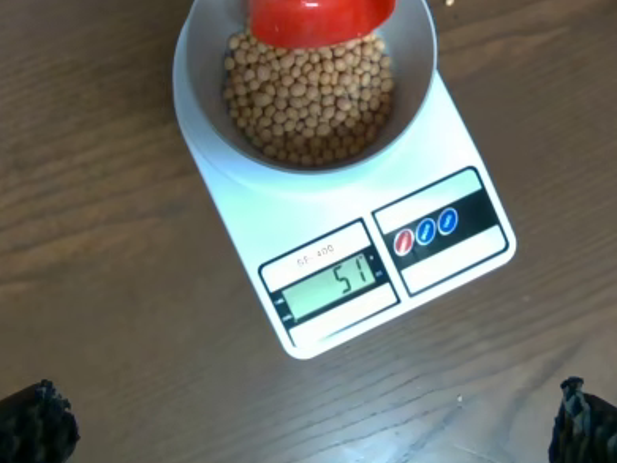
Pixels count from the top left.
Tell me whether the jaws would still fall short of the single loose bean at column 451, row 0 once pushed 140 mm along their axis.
yes
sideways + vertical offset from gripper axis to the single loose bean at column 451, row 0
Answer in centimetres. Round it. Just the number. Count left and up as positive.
-9, 7
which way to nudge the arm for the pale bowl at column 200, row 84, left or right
left
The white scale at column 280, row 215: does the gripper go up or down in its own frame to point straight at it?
down
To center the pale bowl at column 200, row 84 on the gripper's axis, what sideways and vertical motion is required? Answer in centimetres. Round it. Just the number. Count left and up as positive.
6, 3
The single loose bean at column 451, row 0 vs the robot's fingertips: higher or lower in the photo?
higher
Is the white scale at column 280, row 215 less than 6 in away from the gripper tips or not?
no
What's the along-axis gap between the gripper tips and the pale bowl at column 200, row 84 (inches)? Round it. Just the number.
7
